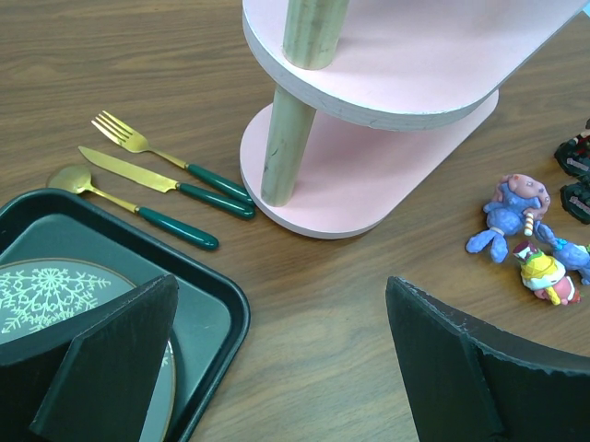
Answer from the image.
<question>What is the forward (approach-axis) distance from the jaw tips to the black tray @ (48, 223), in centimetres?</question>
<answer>14.2 centimetres</answer>
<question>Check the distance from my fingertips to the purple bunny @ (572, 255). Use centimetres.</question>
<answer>37.3 centimetres</answer>
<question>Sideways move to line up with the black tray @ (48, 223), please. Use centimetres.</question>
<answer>left 22.6 centimetres</answer>
